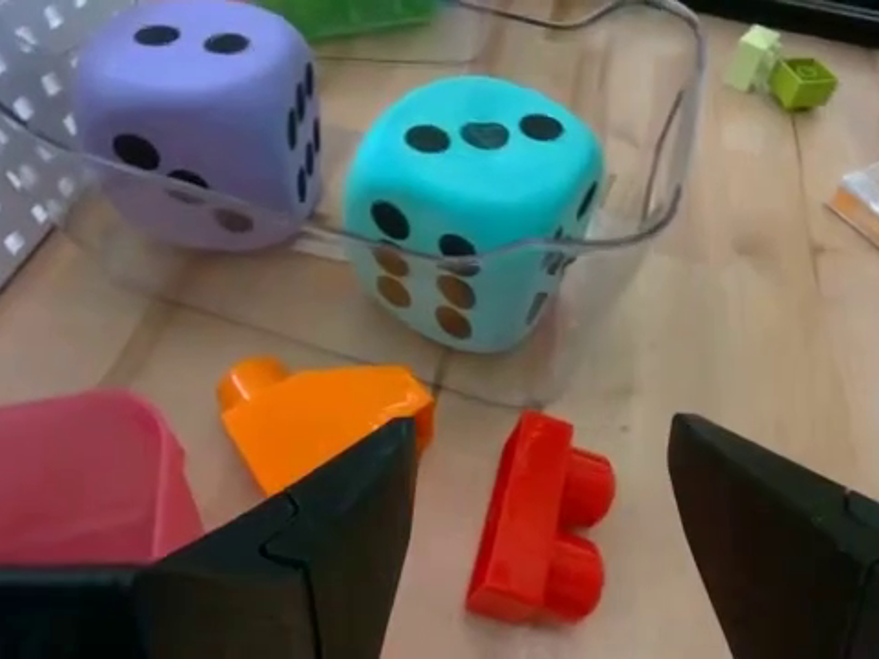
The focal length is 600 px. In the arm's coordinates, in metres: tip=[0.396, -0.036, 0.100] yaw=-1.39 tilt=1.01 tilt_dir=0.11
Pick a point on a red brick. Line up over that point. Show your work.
Red brick: pixel (539, 518)
Where the gripper would land: (496, 571)
Error right in the picture ≈ 0.014 m
Error up in the picture ≈ 0.016 m
Picture right, in the arm's axes = (cos(yaw), sin(yaw)) = (cos(-1.39), sin(-1.39)) = (0.180, -0.984)
Picture up, in the arm's axes = (-sin(yaw), cos(yaw)) = (0.984, 0.180)
Move = error right × picture right + error up × picture up = 0.014 × (0.180, -0.984) + 0.016 × (0.984, 0.180) = (0.018, -0.011) m
New position = tip + move = (0.396, -0.036) + (0.018, -0.011) = (0.414, -0.047) m
Distance to move = √(0.018² + (-0.011)²) = 0.021 m
Lined up already (within 0.02 m)? 0.021 ≥ 0.02, so no
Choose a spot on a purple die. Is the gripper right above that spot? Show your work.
Purple die: pixel (198, 118)
Where the gripper would land: (496, 571)
Error right in the picture ≈ -0.116 m
Error up in the picture ≈ 0.145 m
Picture right, in the arm's axes = (cos(yaw), sin(yaw)) = (cos(-1.39), sin(-1.39)) = (0.180, -0.984)
Picture up, in the arm's axes = (-sin(yaw), cos(yaw)) = (0.984, 0.180)
Move = error right × picture right + error up × picture up = -0.116 × (0.180, -0.984) + 0.145 × (0.984, 0.180) = (0.122, 0.140) m
New position = tip + move = (0.396, -0.036) + (0.122, 0.140) = (0.518, 0.104) m
Distance to move = √(0.122² + 0.140²) = 0.186 m
Lined up (within 0.02 m)? 0.186 ≥ 0.02, so no
